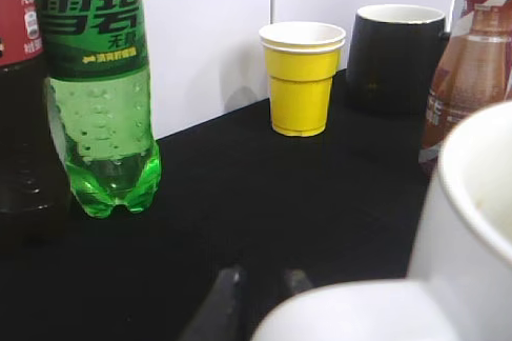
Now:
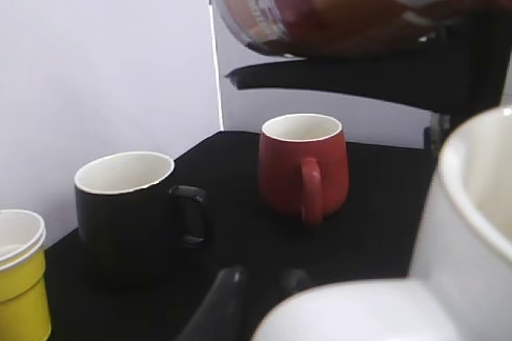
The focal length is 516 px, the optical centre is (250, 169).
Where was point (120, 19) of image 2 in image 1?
out of view
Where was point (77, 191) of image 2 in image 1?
[357, 19]
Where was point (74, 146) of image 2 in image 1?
[342, 2]
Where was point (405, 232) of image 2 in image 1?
out of view
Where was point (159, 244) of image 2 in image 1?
[421, 80]
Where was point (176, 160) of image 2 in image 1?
hidden
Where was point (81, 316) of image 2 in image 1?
[348, 123]
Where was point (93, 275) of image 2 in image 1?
[352, 101]
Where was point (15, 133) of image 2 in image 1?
out of view
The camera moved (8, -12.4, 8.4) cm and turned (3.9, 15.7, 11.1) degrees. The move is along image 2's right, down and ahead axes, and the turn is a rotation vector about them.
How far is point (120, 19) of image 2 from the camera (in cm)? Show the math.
Match in image 1: out of view, so can't triangulate
Depth by eye ≈ 54.3 cm
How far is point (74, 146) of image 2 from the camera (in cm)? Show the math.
Match in image 1: (342, 2)
Lens distortion: small
Without the rotation = (342, 2) rotated by (-3.9, -15.7, -11.1) degrees = (170, 40)
Disparity in y = 40 - 146 = -106 px
Pixels from centre = 40 - 169 = -129 px
Depth = (focal length × move down - pixels from centre × move ahead) / disparity = (516 × (-12.4) - (-129) × 8.4) / (-106) = (-6398.4 - (-1083.6)) / (-106) = -5314.8 / (-106) = 50.1 cm
